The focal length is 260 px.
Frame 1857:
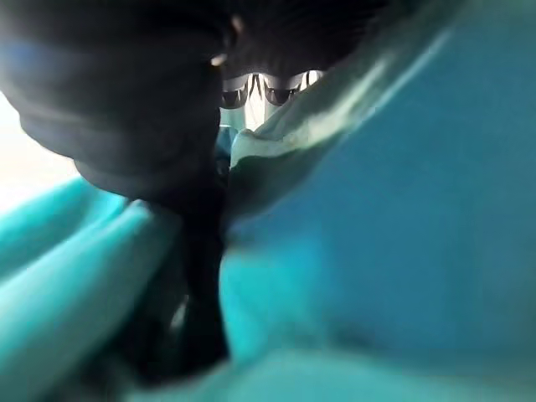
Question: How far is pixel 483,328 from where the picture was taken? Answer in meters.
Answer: 0.051

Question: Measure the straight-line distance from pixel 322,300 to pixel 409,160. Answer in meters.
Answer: 0.040

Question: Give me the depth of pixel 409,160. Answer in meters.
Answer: 0.065

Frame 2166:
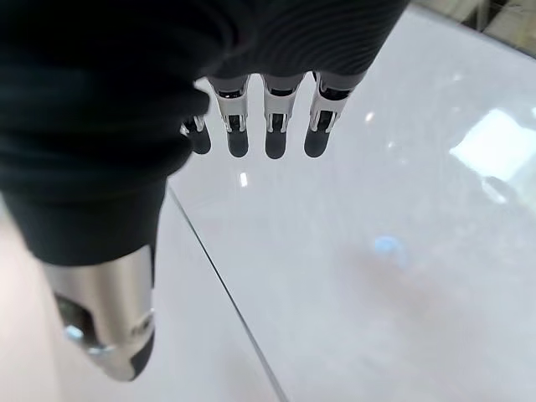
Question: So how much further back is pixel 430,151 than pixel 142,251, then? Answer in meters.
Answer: 0.362

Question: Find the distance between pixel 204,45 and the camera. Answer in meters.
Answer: 0.060

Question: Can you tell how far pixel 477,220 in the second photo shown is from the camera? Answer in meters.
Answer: 0.391

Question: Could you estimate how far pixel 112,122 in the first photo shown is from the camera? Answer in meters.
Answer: 0.071

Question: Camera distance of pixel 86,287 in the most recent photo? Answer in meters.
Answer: 0.069

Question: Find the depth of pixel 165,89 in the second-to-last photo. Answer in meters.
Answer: 0.072

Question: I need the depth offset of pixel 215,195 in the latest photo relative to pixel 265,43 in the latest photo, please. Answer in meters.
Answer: 0.576

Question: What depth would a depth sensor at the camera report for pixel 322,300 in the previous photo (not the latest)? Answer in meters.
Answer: 0.064

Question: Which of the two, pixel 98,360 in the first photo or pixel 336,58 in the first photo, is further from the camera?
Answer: pixel 336,58 in the first photo

